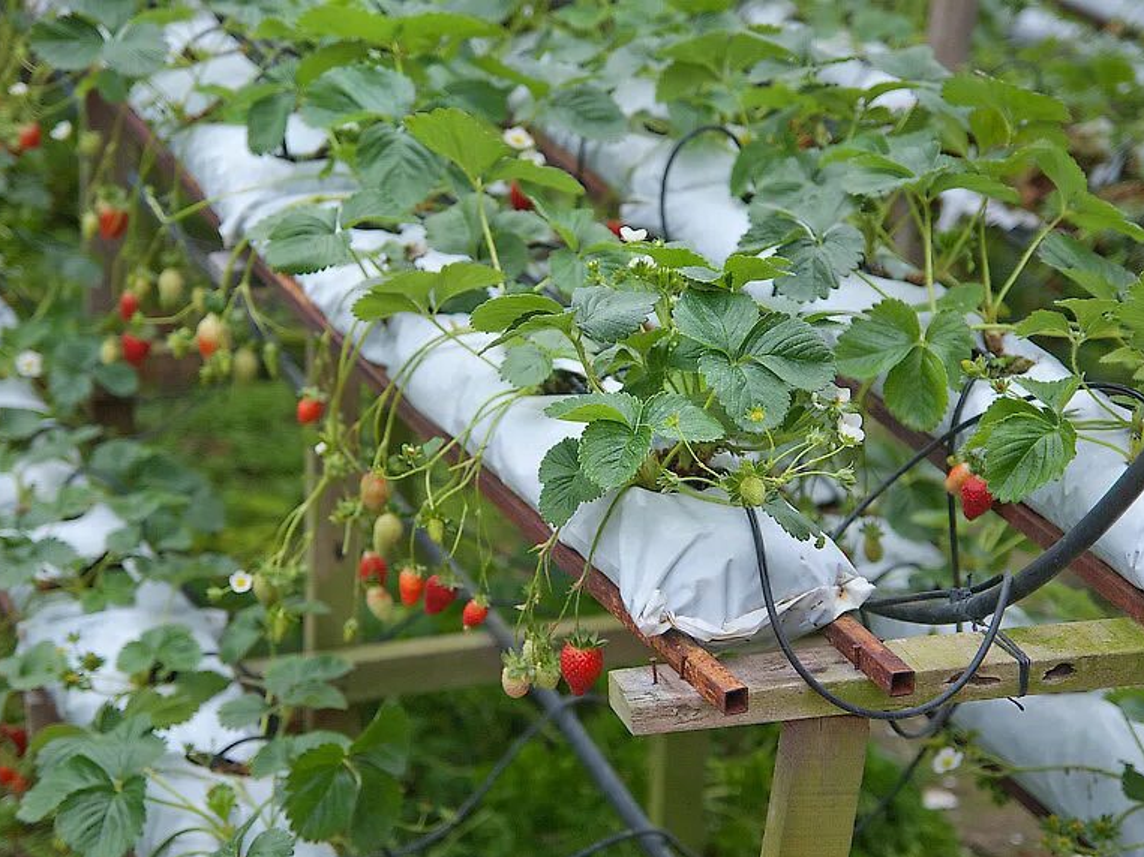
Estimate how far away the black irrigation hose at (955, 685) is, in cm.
266.1
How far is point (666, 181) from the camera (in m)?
3.27
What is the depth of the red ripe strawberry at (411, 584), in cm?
298.3
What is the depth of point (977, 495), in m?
2.81
